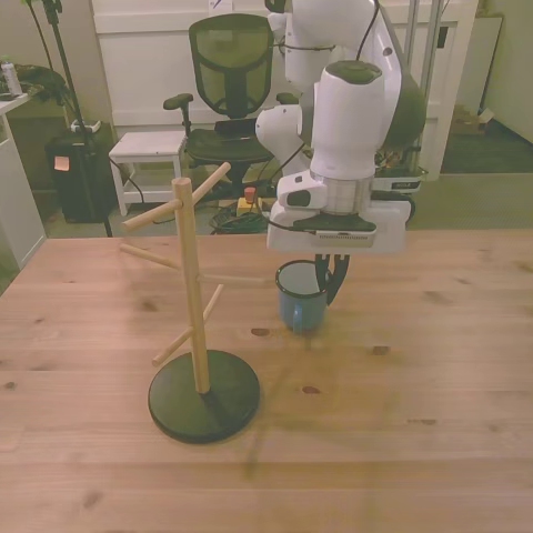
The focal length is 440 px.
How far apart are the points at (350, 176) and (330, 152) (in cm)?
3.9
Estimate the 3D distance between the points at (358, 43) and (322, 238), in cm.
33.0
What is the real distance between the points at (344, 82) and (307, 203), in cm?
15.5
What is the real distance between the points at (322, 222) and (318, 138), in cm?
12.2
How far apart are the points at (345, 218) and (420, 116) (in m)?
0.174
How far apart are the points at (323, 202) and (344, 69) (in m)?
0.162
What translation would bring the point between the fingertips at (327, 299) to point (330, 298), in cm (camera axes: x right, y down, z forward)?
0.2, -0.3, -1.5
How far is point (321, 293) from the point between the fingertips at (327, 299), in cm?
2.4
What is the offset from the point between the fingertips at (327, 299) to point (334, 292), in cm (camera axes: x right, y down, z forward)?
0.8, -1.2, -2.1
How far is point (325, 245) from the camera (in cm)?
63.7
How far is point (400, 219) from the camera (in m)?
0.608
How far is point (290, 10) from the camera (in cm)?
86.2
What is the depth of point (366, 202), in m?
0.590
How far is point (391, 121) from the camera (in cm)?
60.1
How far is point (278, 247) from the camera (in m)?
0.644
